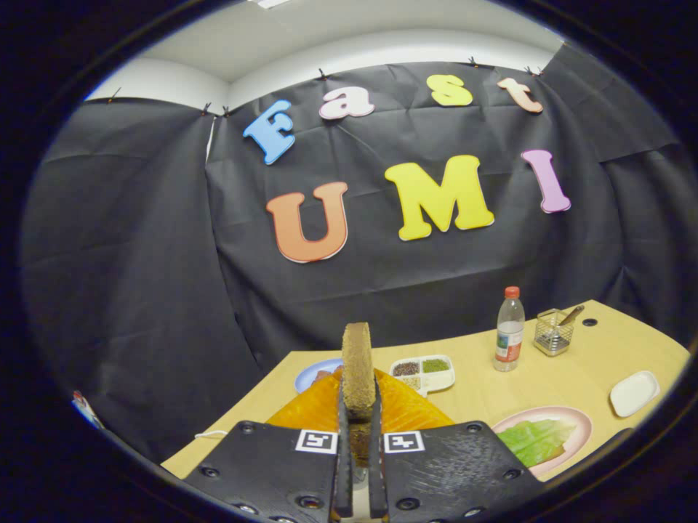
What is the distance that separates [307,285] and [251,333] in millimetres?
349

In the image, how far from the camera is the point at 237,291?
866 millimetres

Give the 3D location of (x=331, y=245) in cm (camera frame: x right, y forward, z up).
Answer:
(-6.2, 83.6, 6.7)

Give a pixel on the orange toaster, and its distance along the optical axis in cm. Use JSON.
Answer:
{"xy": [406, 410], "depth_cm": 8.3}

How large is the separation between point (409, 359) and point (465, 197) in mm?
657

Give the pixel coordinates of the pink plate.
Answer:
(576, 421)

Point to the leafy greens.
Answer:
[535,441]

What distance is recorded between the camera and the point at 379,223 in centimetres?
81.0

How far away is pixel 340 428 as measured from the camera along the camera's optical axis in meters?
0.070

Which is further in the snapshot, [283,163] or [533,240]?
[283,163]

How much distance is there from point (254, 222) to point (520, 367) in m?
1.018

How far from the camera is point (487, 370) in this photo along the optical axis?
0.427 meters

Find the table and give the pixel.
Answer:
[551,378]

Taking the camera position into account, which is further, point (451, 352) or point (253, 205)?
point (253, 205)

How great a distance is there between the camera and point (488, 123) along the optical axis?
67.0 cm

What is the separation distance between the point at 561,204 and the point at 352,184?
87.4 cm

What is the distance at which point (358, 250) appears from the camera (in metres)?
0.824

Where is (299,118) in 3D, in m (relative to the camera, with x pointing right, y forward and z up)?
(-0.234, 0.822, 0.714)

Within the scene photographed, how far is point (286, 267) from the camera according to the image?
861mm

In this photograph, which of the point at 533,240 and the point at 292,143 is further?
the point at 292,143

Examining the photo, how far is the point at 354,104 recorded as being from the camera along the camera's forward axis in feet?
2.539
